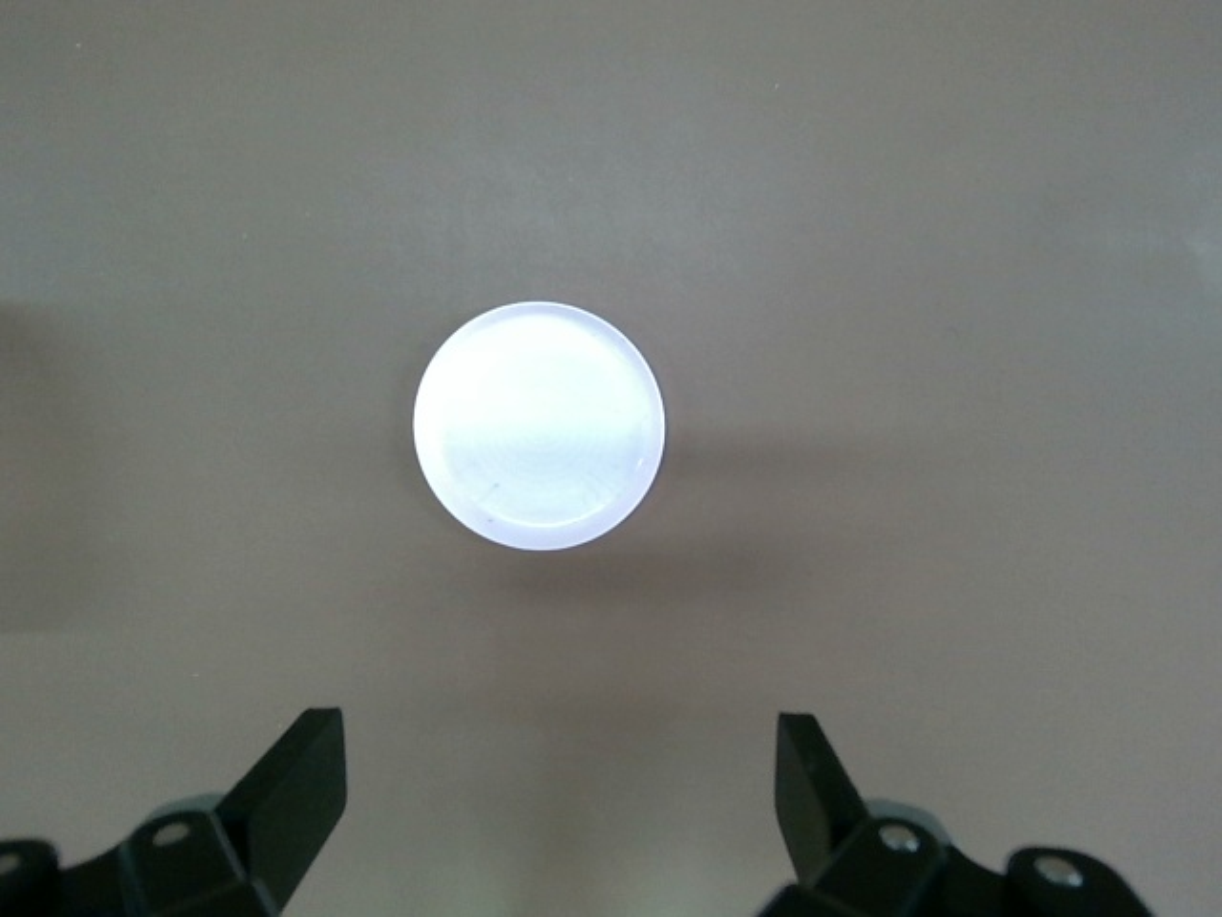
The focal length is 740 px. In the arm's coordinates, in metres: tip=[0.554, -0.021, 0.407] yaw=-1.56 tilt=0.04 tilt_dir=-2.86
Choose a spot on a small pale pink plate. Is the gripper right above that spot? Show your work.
Small pale pink plate: pixel (539, 425)
Where the gripper would land: (589, 455)
Gap right in the image ≈ -0.037 m
Gap up in the image ≈ 0.024 m
Image right, in the arm's axes = (cos(yaw), sin(yaw)) = (cos(-1.56), sin(-1.56)) = (0.011, -1.000)
Image up, in the arm's axes = (-sin(yaw), cos(yaw)) = (1.000, 0.011)
Move = gap right * image right + gap up * image up = -0.037 * (0.011, -1.000) + 0.024 * (1.000, 0.011) = (0.024, 0.037) m
New position = tip + move = (0.554, -0.021) + (0.024, 0.037) = (0.578, 0.016) m
Distance to move = sqrt(0.024^2 + 0.037^2) = 0.044 m
Lined up (within 0.02 m)? 0.044 >= 0.02, so no
